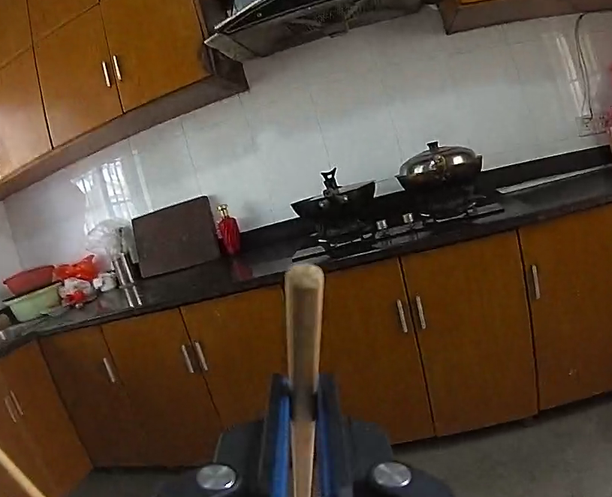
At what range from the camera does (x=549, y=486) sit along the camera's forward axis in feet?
3.530

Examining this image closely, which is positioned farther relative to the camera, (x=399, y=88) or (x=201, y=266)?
(x=201, y=266)

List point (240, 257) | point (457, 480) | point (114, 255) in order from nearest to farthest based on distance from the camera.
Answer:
point (457, 480)
point (240, 257)
point (114, 255)

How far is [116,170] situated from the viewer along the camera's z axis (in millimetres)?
2109

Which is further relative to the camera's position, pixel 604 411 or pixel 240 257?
pixel 240 257

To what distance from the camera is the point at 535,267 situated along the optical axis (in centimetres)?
127.9

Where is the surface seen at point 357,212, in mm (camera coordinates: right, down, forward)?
(173, -124, 1563)

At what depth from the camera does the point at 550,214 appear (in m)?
1.240

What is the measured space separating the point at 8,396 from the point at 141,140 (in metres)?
1.289

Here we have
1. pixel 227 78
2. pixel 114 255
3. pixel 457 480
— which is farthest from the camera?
pixel 114 255

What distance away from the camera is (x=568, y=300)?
127.5 centimetres

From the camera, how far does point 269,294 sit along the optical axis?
1.448 metres

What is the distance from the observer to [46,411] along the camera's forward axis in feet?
5.318

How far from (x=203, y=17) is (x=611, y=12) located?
174.4 centimetres

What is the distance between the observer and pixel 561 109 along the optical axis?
1.668m

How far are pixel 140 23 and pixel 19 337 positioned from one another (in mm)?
1350

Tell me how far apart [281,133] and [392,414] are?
1.205m

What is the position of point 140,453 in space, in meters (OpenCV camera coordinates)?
(-0.691, 0.849, 1.702)

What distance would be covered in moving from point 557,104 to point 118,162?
2019mm

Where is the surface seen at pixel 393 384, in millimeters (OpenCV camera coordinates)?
(285, 441, 1439)

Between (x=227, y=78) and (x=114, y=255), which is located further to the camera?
(x=114, y=255)

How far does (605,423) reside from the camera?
1.232m

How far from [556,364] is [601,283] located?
0.305 metres
